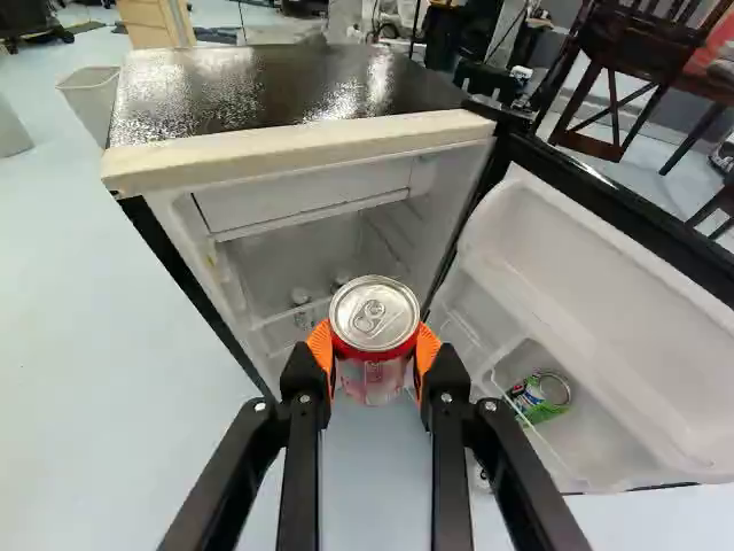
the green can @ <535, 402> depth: 42.0 centimeters
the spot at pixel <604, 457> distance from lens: 37.2 centimeters
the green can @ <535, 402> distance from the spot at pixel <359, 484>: 58.8 centimeters
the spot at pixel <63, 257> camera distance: 112.4 centimeters
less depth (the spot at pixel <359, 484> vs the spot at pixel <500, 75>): The spot at pixel <359, 484>
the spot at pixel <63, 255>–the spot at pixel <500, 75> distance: 216.4 centimeters
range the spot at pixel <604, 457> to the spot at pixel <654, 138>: 409.0 centimeters
